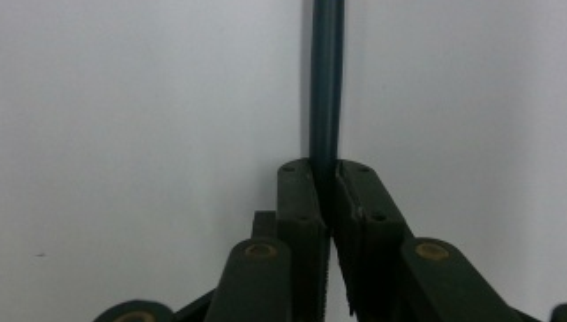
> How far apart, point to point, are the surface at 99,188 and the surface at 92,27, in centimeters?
3.9
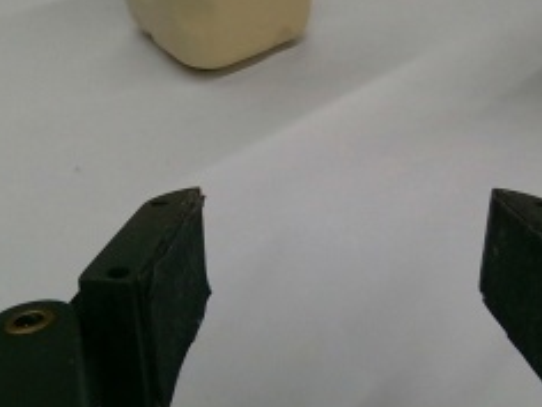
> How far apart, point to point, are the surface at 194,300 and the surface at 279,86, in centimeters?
18.0
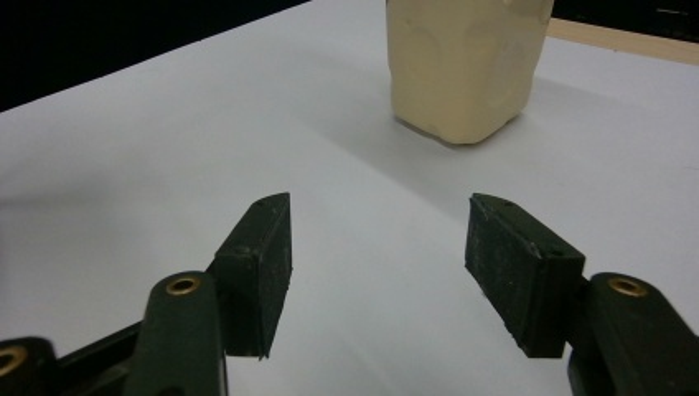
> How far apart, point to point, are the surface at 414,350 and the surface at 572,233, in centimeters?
10.5
